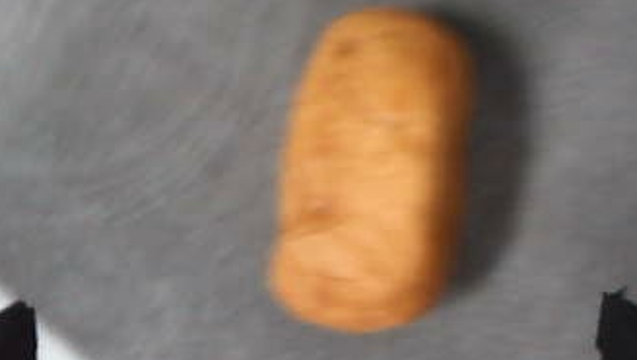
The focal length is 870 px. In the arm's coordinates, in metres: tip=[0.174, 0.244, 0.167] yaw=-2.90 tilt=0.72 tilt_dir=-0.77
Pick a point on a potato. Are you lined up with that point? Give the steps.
Potato: at (373, 174)
Spot straight below the gripper: (527, 326)
Gap right in the image ≈ -0.029 m
Gap up in the image ≈ 0.038 m
Image right, in the arm's axes = (cos(yaw), sin(yaw)) = (cos(-2.90), sin(-2.90)) = (-0.971, -0.239)
Image up, in the arm's axes = (-sin(yaw), cos(yaw)) = (0.239, -0.971)
Move = gap right × image right + gap up × image up = -0.029 × (-0.971, -0.239) + 0.038 × (0.239, -0.971) = (0.037, -0.030) m
New position = tip + move = (0.174, 0.244) + (0.037, -0.030) = (0.211, 0.214) m
Length of the move = √(0.037² + (-0.030)²) = 0.048 m
Lined up (within 0.02 m)? 0.048 ≥ 0.02, so no
